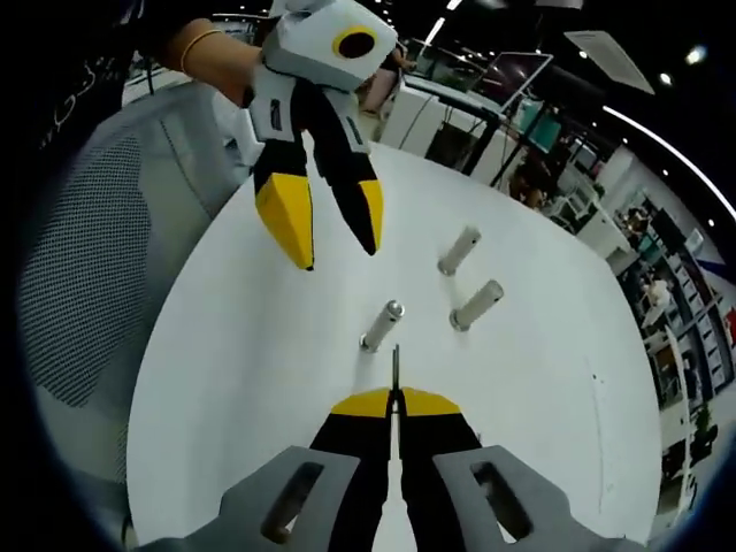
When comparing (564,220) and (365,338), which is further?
(564,220)

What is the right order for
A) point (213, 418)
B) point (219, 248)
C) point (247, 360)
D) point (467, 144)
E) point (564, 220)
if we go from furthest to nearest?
point (564, 220) > point (467, 144) > point (219, 248) > point (247, 360) > point (213, 418)

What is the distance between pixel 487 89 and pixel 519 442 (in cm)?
82.8

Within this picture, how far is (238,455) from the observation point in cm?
11.4

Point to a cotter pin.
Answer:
[397,363]

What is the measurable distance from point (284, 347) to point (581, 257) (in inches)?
30.62

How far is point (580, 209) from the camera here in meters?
2.60

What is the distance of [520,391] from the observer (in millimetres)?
219

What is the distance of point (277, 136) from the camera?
97mm

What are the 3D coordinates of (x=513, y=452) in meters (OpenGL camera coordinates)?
(0.130, -0.171, -0.173)

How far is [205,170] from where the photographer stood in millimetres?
227

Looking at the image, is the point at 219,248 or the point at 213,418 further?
the point at 219,248

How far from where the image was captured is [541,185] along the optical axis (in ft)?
5.53

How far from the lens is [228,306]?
7.04 inches

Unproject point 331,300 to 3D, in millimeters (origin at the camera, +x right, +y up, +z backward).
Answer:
(-46, -18, -217)

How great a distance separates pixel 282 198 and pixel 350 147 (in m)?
0.07

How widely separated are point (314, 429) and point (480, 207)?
0.46 m

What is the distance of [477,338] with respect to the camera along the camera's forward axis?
0.806ft
